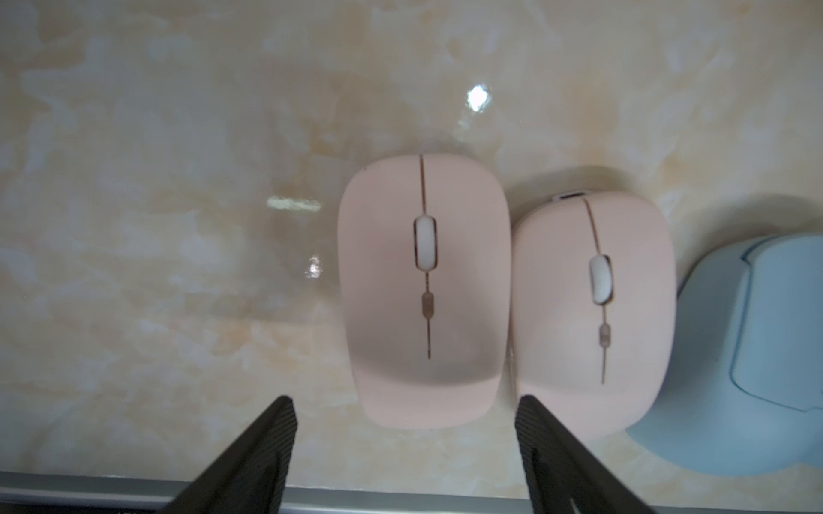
Question: Determine the physical width of the pale pink oval plastic mouse @ 427,348.
Answer: Roughly 2.2 inches.

Question: How long does the pale pink oval plastic mouse @ 427,348 measure from end to end?
Answer: Roughly 3.8 inches.

